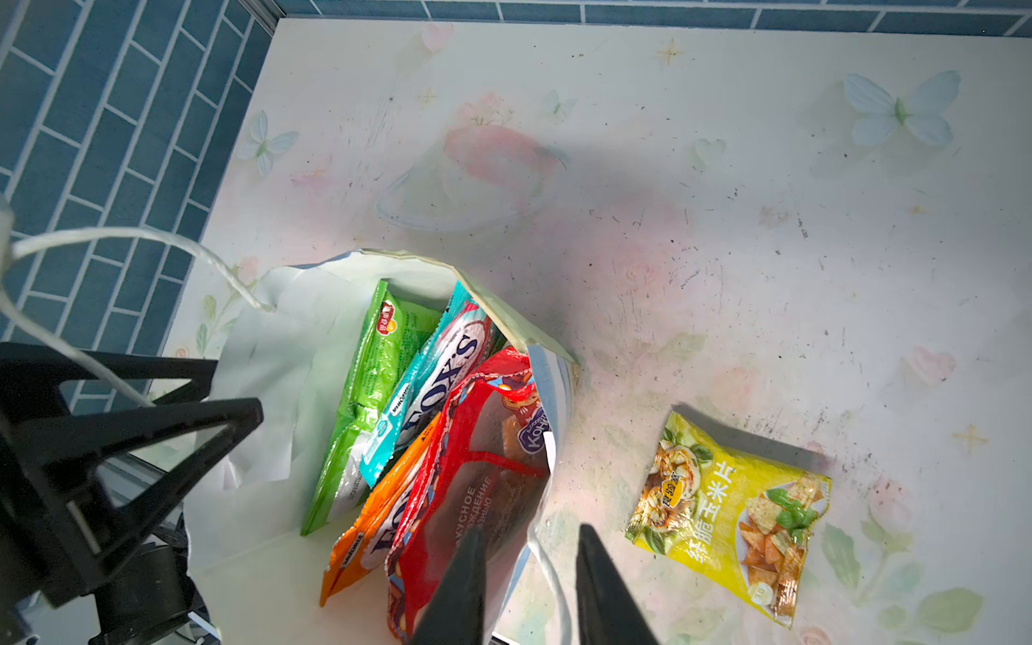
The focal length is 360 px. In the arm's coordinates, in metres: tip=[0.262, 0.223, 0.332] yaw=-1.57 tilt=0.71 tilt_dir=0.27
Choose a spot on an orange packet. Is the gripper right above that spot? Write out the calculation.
Orange packet: pixel (363, 545)
Spot straight below the gripper: (586, 448)
Error right in the picture: about -0.130 m
Error up in the picture: about -0.045 m
Picture right, in the arm's axes = (cos(yaw), sin(yaw)) = (cos(-1.57), sin(-1.57)) = (0.001, -1.000)
Picture up, in the arm's axes = (-sin(yaw), cos(yaw)) = (1.000, 0.001)
Move = error right * picture right + error up * picture up = -0.130 * (0.001, -1.000) + (-0.045) * (1.000, 0.001) = (-0.045, 0.130) m
New position = tip + move = (0.262, 0.223) + (-0.045, 0.130) = (0.217, 0.353) m
Length of the move = sqrt((-0.045)^2 + 0.130^2) = 0.138 m
Lined up (within 0.02 m)? 0.138 >= 0.02, so no
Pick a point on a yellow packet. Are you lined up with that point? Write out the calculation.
Yellow packet: pixel (729, 509)
Spot straight below the gripper: (586, 448)
Error right in the picture: about 0.129 m
Error up in the picture: about -0.045 m
Picture right, in the arm's axes = (cos(yaw), sin(yaw)) = (cos(-1.57), sin(-1.57)) = (0.001, -1.000)
Picture up, in the arm's axes = (-sin(yaw), cos(yaw)) = (1.000, 0.001)
Move = error right * picture right + error up * picture up = 0.129 * (0.001, -1.000) + (-0.045) * (1.000, 0.001) = (-0.045, -0.129) m
New position = tip + move = (0.262, 0.223) + (-0.045, -0.129) = (0.217, 0.094) m
Length of the move = sqrt((-0.045)^2 + (-0.129)^2) = 0.137 m
Lined up (within 0.02 m)? 0.137 >= 0.02, so no
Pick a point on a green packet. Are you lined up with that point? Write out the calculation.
Green packet: pixel (399, 325)
Spot straight below the gripper: (586, 448)
Error right in the picture: about -0.113 m
Error up in the picture: about 0.086 m
Picture right, in the arm's axes = (cos(yaw), sin(yaw)) = (cos(-1.57), sin(-1.57)) = (0.001, -1.000)
Picture up, in the arm's axes = (-sin(yaw), cos(yaw)) = (1.000, 0.001)
Move = error right * picture right + error up * picture up = -0.113 * (0.001, -1.000) + 0.086 * (1.000, 0.001) = (0.086, 0.113) m
New position = tip + move = (0.262, 0.223) + (0.086, 0.113) = (0.348, 0.336) m
Length of the move = sqrt(0.086^2 + 0.113^2) = 0.142 m
Lined up (within 0.02 m)? 0.142 >= 0.02, so no
